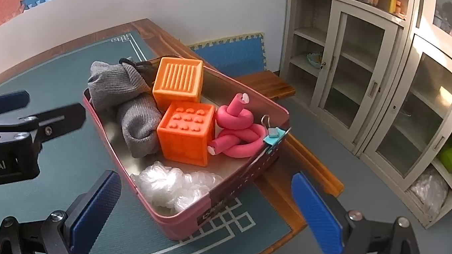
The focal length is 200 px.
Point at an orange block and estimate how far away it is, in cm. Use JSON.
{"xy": [186, 128], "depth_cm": 20.9}
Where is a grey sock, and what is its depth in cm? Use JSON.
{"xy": [138, 116], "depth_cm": 21.7}
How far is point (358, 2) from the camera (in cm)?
73.7
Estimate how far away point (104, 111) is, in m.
0.255
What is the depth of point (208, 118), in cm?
21.7
